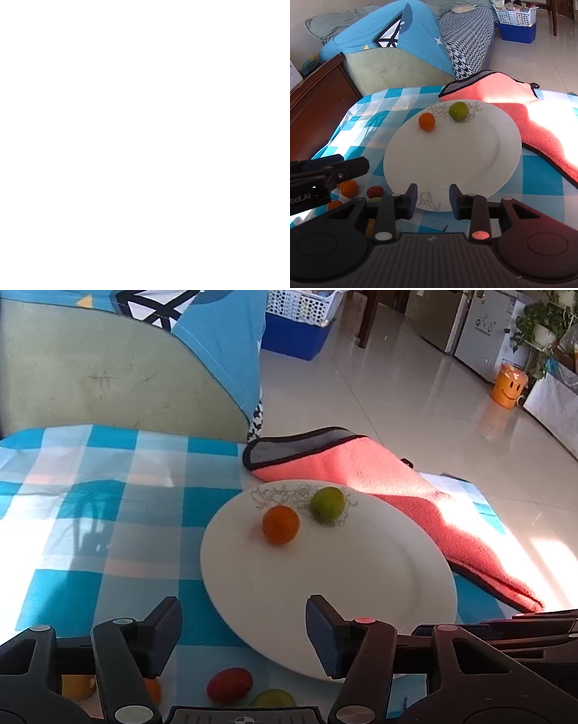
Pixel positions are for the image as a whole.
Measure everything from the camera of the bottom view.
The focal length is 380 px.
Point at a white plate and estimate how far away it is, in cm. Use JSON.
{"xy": [347, 594], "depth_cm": 27.2}
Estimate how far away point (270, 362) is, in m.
1.601
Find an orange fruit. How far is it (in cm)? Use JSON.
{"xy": [281, 524], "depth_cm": 29.3}
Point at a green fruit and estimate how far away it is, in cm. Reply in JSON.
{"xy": [328, 504], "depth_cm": 31.7}
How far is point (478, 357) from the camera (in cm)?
223.6
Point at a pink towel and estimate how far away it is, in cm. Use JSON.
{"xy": [398, 498], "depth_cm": 35.0}
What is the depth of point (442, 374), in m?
2.085
